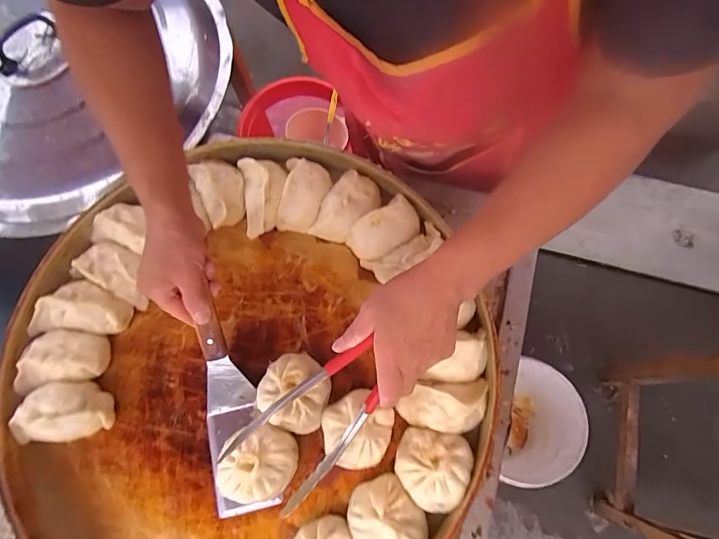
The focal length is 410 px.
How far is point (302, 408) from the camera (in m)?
0.444
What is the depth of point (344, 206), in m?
0.499
